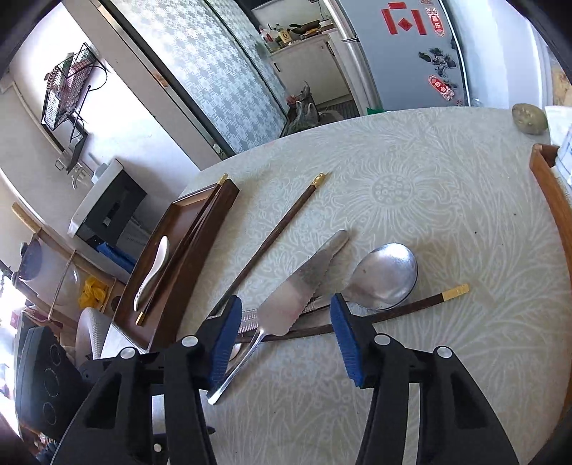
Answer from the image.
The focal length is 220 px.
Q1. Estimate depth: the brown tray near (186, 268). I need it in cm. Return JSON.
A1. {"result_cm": 25.3}

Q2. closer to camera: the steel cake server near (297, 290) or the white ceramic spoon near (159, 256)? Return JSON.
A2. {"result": "steel cake server"}

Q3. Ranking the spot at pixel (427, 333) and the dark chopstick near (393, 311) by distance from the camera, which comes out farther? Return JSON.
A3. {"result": "dark chopstick near (393, 311)"}

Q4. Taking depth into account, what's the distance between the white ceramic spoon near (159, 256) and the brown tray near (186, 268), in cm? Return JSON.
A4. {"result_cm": 9.2}

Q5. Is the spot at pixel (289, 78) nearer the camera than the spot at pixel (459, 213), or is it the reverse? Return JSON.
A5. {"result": "spot at pixel (459, 213)"}

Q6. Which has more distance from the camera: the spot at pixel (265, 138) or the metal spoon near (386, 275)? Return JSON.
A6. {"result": "spot at pixel (265, 138)"}

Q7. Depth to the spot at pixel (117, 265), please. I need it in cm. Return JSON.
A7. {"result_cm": 103.4}

